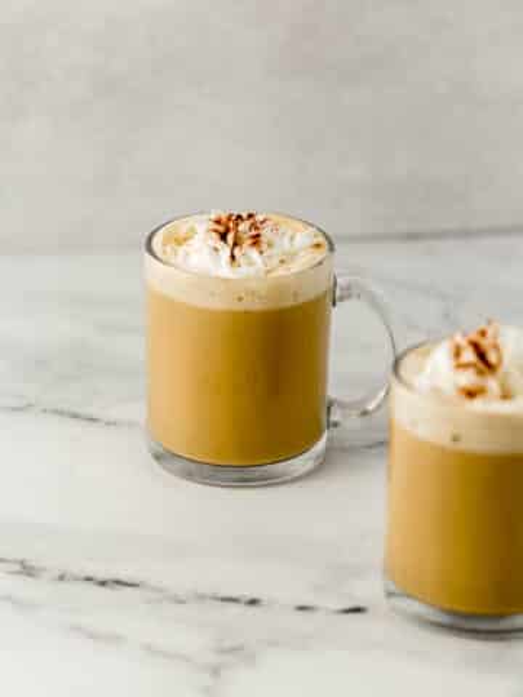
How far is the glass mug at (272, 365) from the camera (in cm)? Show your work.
Opposite edges: (270, 214), (270, 484)
Real span ≈ 11.6 cm
Span in pixels = 484 - 214 = 270 px
Focal length ≈ 2260 px
Depth = focal length · real span / span in pixels = 2260 · 11.6 / 270 = 97.1 cm
